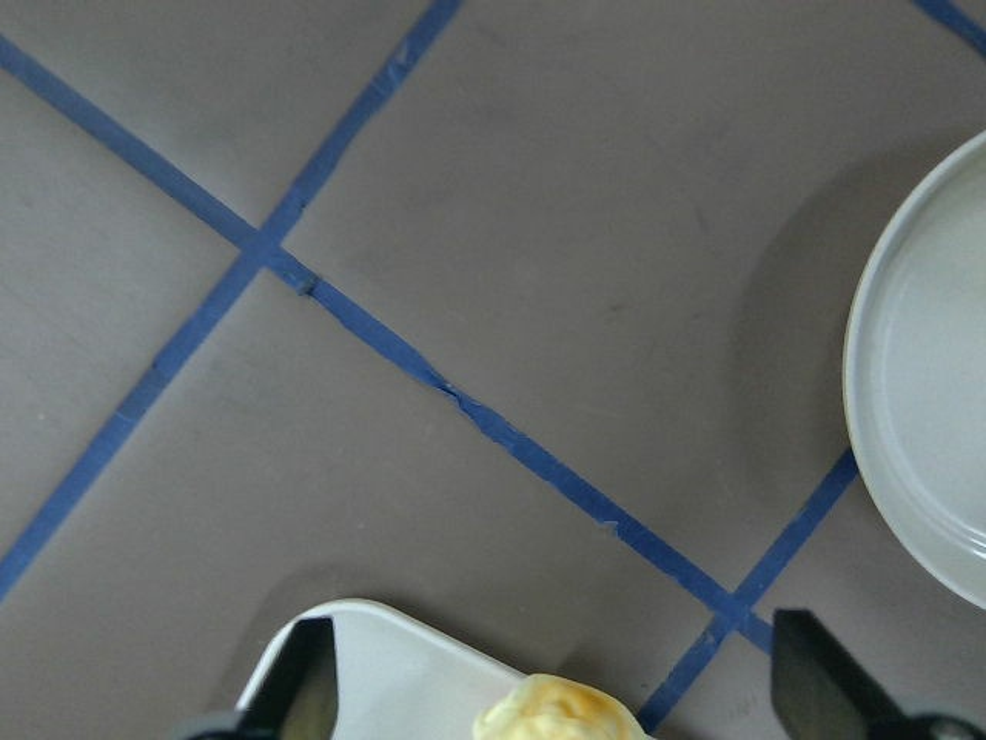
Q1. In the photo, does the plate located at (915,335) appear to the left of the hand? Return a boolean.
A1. false

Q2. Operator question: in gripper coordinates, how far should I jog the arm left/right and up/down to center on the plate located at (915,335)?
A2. right by 0.144 m / up by 0.058 m

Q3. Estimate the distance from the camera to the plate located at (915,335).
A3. about 0.266 m

